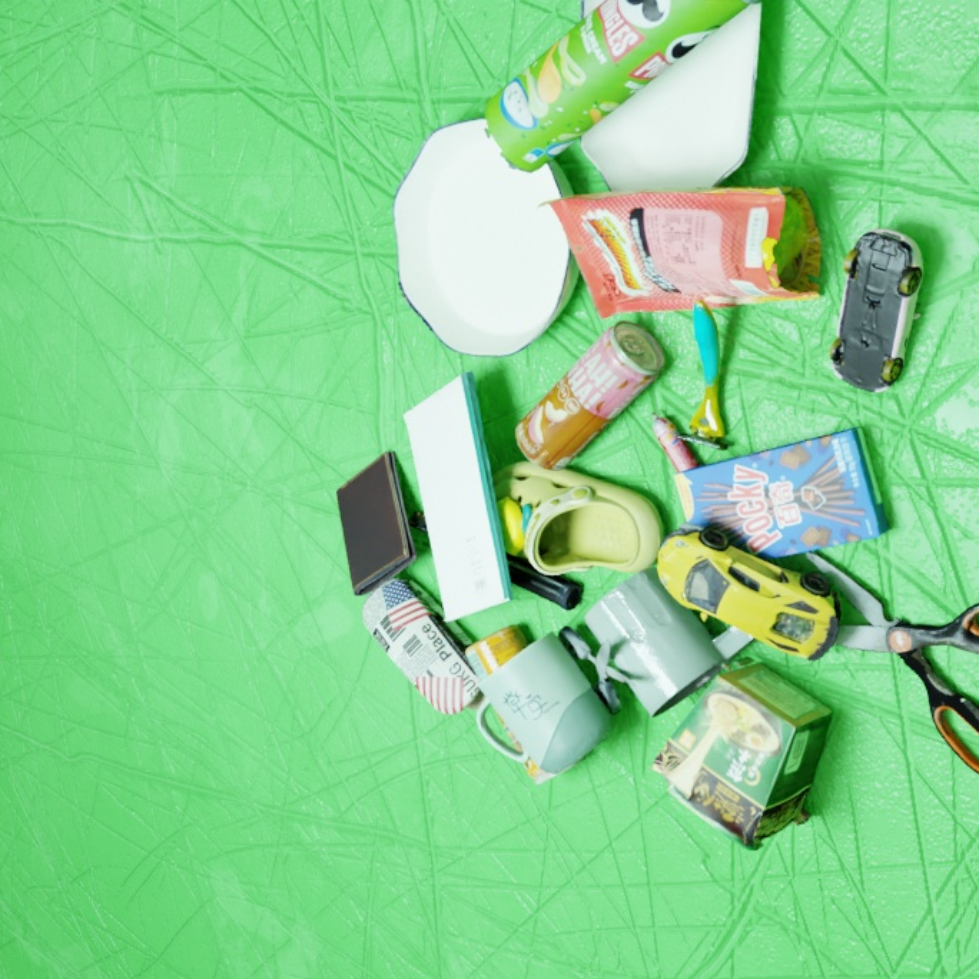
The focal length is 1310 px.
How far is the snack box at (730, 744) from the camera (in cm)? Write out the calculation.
Edges: (796, 685), (704, 819)
Real span ≈ 13.2 cm
Span in the image = √((796 - 704)² + (819 - 685)²) = 163 px
Depth = focal length · real span / span in the image = 1310 · 13.2 / 163 = 106.1 cm
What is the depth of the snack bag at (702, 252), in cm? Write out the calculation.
Edges: (573, 256), (819, 236)
Real span ≈ 19.1 cm
Span in the image = √((819 - 573)² + (256 - 236)²) = 247 px
Depth = focal length · real span / span in the image = 1310 · 19.1 / 247 = 101.3 cm
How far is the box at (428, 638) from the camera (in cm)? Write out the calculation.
Edges: (374, 589), (469, 707)
Real span ≈ 15.0 cm
Span in the image = √((469 - 374)² + (707 - 589)²) = 151 px
Depth = focal length · real span / span in the image = 1310 · 15.0 / 151 = 130.1 cm
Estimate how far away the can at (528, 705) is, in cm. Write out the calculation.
Edges: (539, 637), (538, 784)
Real span ≈ 13.9 cm
Span in the image = √((539 - 538)² + (784 - 637)²) = 147 px
Depth = focal length · real span / span in the image = 1310 · 13.9 / 147 = 123.9 cm
